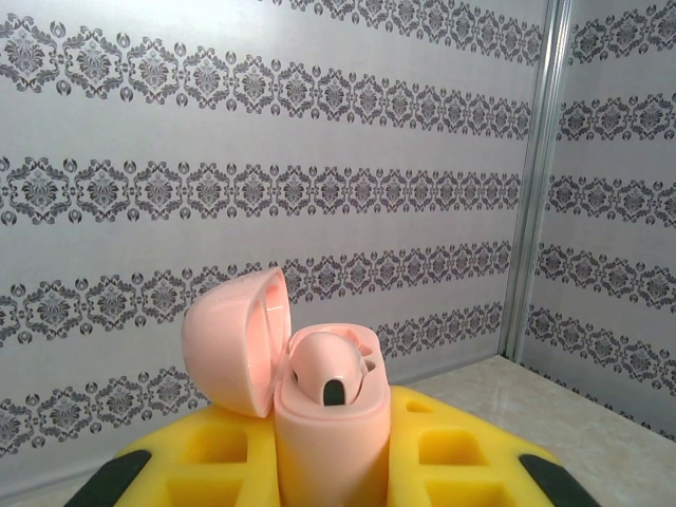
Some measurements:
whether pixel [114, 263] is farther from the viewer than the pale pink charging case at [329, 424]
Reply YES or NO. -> YES
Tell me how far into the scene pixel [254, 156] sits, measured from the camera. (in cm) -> The distance from the camera to pixel [254, 156] is 55.0 cm.
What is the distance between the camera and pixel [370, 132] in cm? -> In camera coordinates, pixel [370, 132] has a depth of 63.2 cm.
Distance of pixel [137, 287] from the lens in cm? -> The distance from the camera to pixel [137, 287] is 51.1 cm.
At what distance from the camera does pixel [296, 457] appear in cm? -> By my estimate, pixel [296, 457] is 6.5 cm from the camera.
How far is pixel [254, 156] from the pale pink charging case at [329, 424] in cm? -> Straight-line distance, pixel [254, 156] to the pale pink charging case at [329, 424]: 52.2 cm.
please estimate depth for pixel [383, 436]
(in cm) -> The z-distance from the camera to pixel [383, 436] is 6.7 cm.
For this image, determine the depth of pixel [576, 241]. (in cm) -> Pixel [576, 241] is at a depth of 77.7 cm.
